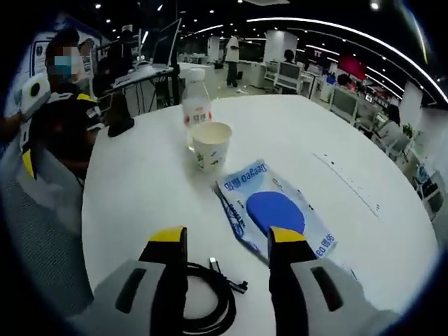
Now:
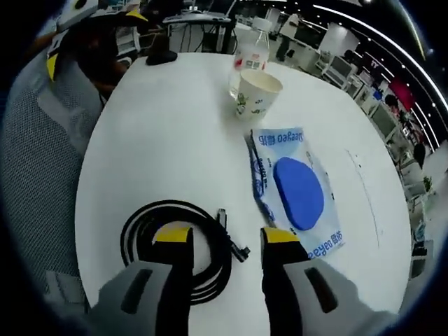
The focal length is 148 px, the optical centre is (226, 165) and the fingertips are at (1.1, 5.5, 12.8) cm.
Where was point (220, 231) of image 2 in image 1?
[217, 275]
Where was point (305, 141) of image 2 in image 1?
[269, 169]
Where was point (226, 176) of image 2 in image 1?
[206, 229]
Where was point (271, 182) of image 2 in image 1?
[247, 220]
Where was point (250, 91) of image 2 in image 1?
[204, 148]
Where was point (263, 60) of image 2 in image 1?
[207, 110]
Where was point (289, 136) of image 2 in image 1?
[252, 172]
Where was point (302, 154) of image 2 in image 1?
[269, 183]
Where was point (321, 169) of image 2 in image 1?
[292, 189]
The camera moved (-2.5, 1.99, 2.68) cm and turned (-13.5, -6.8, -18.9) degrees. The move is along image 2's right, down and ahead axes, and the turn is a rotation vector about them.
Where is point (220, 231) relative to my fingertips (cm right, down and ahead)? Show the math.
Same point in image 1: (217, 275)
Lens distortion: too large to triangulate
Estimated depth ~ 14.2 cm
Right of the camera ~ -0.6 cm
Down from the camera ~ 6.8 cm
Offset = (right, down, depth) - fingertips = (-0.6, 6.8, 14.2) - (1.1, 5.5, 12.8) = (-1.7, 1.3, 1.4) cm
Would the fingertips close on that exact spot? maybe
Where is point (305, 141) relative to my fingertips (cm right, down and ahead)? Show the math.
Same point in image 1: (269, 169)
Lens distortion: too large to triangulate
Estimated depth ~ 24.1 cm
Right of the camera ~ 14.4 cm
Down from the camera ~ -4.4 cm
Offset = (right, down, depth) - fingertips = (14.4, -4.4, 24.1) - (1.1, 5.5, 12.8) = (13.3, -9.9, 11.3) cm
Would the fingertips close on that exact spot? no
